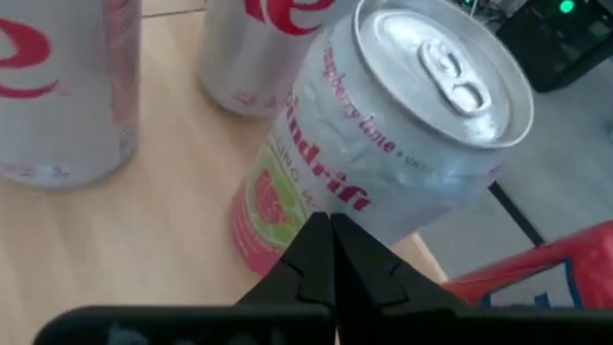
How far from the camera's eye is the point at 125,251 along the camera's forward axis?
0.530ft

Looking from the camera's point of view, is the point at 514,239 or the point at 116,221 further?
the point at 514,239

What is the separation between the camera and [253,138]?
214mm

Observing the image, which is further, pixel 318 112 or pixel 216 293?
pixel 216 293

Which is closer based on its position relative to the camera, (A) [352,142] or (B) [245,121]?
(A) [352,142]

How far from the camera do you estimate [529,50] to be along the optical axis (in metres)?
2.034

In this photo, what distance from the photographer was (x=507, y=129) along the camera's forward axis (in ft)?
0.340

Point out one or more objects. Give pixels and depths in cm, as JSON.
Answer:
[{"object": "pale can", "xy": [384, 128], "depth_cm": 9.4}]

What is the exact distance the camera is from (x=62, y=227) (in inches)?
6.17

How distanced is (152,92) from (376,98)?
150 mm

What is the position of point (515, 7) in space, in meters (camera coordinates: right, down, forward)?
(1.226, -0.968, 2.252)

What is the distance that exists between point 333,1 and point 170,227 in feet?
0.397

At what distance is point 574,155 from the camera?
6.045 ft

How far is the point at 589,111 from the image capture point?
2.119 meters

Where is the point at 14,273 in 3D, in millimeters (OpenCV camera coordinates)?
(-112, 39, 143)

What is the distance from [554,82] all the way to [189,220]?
7.545 ft

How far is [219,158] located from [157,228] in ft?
0.159

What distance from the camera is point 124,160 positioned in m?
0.172
